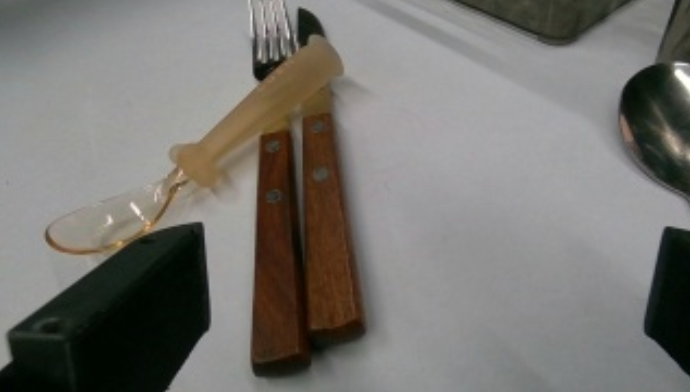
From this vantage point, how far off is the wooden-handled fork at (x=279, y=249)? ~15.1 cm
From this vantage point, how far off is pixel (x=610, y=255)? ~13.7 cm
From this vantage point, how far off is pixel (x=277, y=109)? ~19.6 cm
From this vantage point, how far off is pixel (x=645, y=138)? ~15.3 cm
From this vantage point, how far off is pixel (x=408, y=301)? ~14.1 cm
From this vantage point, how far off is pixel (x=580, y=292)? ~13.1 cm
